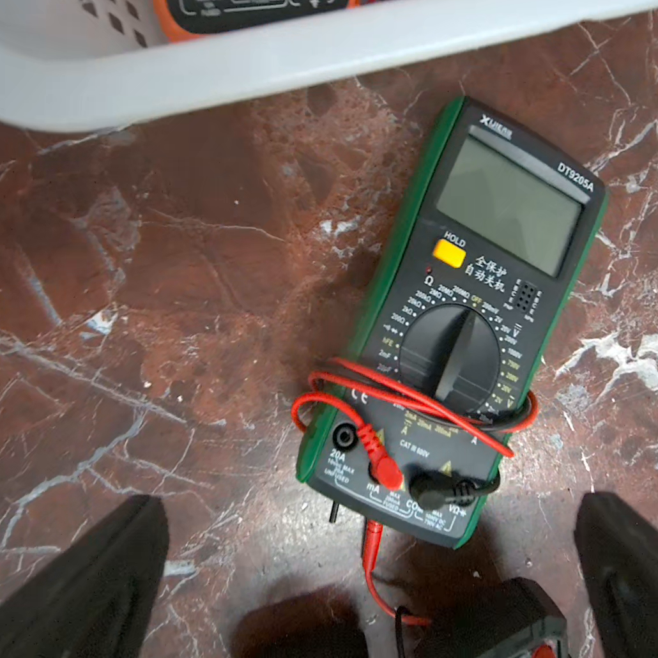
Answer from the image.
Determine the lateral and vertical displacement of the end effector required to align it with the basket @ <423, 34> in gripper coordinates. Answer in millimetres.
13 millimetres right; 89 millimetres up

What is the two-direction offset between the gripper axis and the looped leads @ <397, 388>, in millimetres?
11 millimetres right; 24 millimetres down

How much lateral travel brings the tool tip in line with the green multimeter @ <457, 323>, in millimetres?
36 millimetres right

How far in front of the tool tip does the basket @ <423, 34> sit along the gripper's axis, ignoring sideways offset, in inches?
2.1 inches

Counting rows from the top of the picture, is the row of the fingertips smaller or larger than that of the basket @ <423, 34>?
larger

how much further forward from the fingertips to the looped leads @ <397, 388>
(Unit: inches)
2.6 inches

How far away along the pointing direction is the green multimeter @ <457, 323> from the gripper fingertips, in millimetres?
90 millimetres

